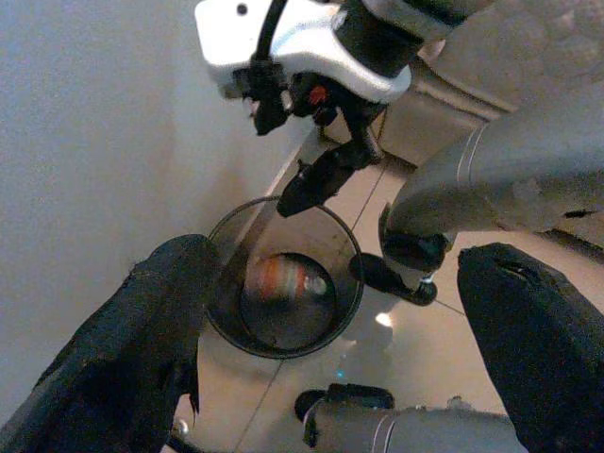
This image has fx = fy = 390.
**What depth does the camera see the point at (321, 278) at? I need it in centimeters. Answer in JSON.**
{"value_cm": 78.6}

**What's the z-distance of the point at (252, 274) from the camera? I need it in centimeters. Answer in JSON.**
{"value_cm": 78.7}

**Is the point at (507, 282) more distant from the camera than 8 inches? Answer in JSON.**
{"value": false}

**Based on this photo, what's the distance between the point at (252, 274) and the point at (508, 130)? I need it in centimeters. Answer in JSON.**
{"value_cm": 58.7}

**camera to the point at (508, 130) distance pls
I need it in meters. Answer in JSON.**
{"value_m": 0.291}

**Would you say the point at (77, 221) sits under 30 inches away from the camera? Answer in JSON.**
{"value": true}

